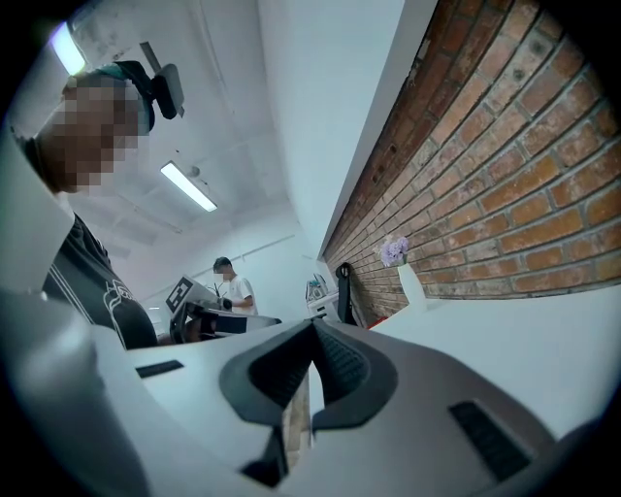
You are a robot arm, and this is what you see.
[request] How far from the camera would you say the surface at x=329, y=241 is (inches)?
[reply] 79.0 in
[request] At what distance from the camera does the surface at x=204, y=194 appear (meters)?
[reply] 1.954 m
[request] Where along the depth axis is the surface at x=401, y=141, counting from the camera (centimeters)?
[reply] 41.3 cm
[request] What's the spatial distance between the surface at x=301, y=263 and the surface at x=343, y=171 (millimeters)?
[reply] 2512 mm
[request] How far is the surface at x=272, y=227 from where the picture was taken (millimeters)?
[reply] 3238 mm
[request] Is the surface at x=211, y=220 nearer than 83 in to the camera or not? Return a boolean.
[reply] False
